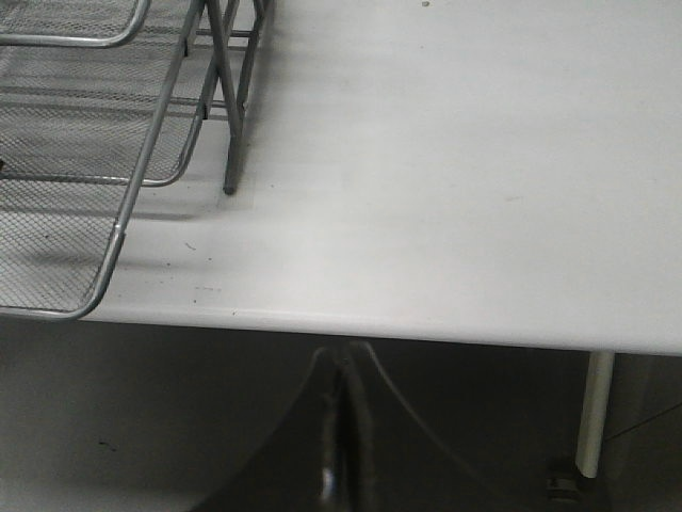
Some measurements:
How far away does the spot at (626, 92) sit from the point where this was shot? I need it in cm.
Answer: About 51.2 centimetres.
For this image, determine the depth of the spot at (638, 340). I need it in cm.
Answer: 38.2 centimetres.
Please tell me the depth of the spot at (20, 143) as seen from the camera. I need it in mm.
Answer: Roughly 469 millimetres.
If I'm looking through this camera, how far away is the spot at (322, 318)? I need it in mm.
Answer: Looks like 393 millimetres.
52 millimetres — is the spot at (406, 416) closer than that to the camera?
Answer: no
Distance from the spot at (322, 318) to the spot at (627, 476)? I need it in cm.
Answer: Estimated: 74.4 centimetres.
